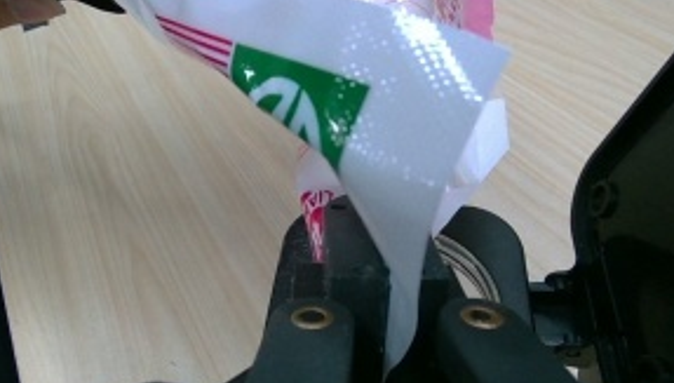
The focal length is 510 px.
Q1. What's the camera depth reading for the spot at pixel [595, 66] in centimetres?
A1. 33.3

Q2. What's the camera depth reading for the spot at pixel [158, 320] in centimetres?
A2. 23.8

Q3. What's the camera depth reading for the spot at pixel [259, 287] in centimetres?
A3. 24.6

